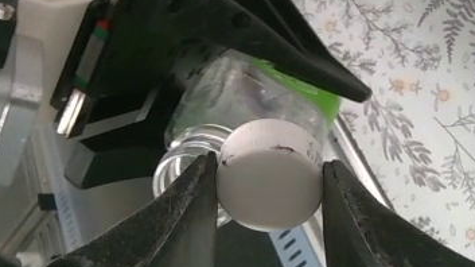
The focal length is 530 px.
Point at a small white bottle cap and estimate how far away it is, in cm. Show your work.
Position in the image: (269, 161)
Endpoints: (269, 119), (269, 229)
Size in the image = 229 − 119 = 110 px
True size ≈ 3.0 cm
Distance from the camera = focal length × true size ÷ size in the image = 530 × 3.0 ÷ 110 = 14.5 cm
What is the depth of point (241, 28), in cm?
21.9
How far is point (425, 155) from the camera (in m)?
0.422
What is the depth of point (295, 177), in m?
0.136
